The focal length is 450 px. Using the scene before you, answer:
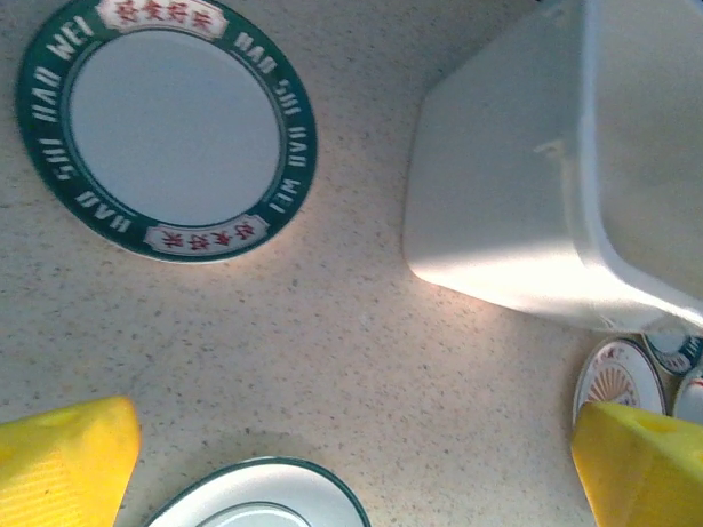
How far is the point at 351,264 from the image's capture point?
349mm

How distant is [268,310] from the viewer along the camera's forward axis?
0.31 m

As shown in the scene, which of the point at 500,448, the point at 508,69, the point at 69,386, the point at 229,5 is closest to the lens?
the point at 69,386

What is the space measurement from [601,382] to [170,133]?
491 millimetres

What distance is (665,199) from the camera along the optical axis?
0.47m

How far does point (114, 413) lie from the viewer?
86mm

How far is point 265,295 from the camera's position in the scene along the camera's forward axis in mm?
310

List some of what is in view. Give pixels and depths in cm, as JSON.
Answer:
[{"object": "thin-rimmed plate", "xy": [256, 508], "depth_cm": 28.2}]

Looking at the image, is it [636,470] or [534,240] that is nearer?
[636,470]

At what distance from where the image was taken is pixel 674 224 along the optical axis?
1.482ft

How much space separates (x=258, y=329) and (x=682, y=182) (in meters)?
0.44

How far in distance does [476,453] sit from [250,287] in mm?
249

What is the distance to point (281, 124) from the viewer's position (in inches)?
12.71

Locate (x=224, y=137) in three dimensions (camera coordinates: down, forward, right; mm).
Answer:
(-87, 307, -88)

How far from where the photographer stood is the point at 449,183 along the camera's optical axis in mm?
327

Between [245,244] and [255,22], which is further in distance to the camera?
[255,22]

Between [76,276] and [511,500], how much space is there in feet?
1.32

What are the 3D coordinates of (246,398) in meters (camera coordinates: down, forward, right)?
(0.090, 0.295, -0.070)
